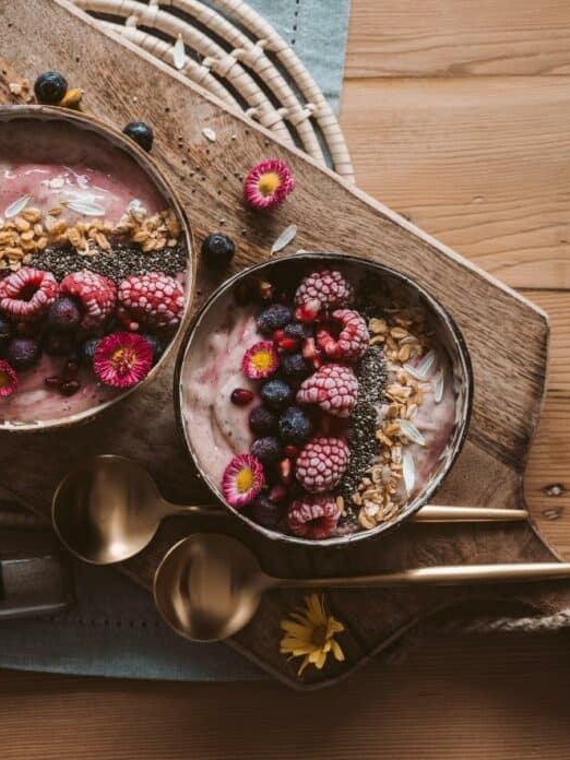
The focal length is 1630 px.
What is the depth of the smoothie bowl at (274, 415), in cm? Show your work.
Edges: (173, 395), (474, 395)
Physical size across the view ≈ 13.1 cm
Size in the image = 474 - 173 = 301 px
Depth = focal length · physical size / size in the image = 1630 · 13.1 / 301 = 70.9 cm
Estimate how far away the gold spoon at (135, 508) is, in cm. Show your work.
Edges: (50, 511), (525, 511)
Physical size across the view ≈ 21.3 cm
Size in the image = 525 - 50 = 475 px
Depth = focal length · physical size / size in the image = 1630 · 21.3 / 475 = 73.1 cm
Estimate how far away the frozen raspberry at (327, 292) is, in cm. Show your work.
Edges: (294, 297), (352, 297)
Physical size across the view ≈ 2.5 cm
Size in the image = 352 - 294 = 58 px
Depth = focal length · physical size / size in the image = 1630 · 2.5 / 58 = 70.3 cm
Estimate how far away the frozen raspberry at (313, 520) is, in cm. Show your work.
Edges: (286, 517), (339, 517)
Physical size across the view ≈ 2.3 cm
Size in the image = 339 - 286 = 53 px
Depth = focal length · physical size / size in the image = 1630 · 2.3 / 53 = 70.7 cm
